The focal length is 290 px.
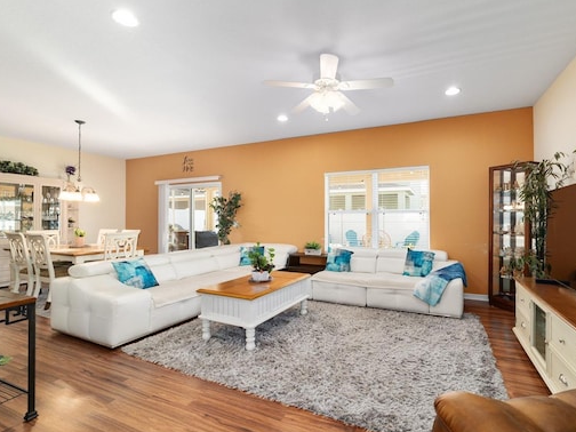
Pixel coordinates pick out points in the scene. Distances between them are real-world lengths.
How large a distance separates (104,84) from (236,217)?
327 cm

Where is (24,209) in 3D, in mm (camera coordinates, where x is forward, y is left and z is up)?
(5997, 4798, 103)

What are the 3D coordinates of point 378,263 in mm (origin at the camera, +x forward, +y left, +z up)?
(4442, -1443, -746)

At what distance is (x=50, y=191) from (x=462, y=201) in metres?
7.59

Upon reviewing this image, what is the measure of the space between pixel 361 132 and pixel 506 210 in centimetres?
257

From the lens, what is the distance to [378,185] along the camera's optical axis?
4939 millimetres

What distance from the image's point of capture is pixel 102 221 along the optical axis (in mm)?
7476

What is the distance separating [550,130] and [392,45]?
234cm

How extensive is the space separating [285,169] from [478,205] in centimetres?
341

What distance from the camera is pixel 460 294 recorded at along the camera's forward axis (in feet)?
10.8

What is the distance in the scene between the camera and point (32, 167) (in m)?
6.26

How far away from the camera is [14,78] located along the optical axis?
3618 mm

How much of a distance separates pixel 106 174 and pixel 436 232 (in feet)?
24.5

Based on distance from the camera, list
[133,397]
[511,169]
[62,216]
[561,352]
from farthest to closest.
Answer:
[62,216], [511,169], [133,397], [561,352]

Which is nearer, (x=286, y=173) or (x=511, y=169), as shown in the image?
(x=511, y=169)

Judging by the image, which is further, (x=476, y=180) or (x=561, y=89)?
(x=476, y=180)

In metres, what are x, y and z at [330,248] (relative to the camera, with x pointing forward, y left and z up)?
(5.27, -0.81, -0.60)

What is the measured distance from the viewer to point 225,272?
4.64 meters

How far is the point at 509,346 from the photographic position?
2543mm

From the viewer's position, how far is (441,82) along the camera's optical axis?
128 inches

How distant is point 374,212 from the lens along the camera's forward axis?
16.3 feet

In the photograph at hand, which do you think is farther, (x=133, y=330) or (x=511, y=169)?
(x=511, y=169)

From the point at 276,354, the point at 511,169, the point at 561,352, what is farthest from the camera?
the point at 511,169
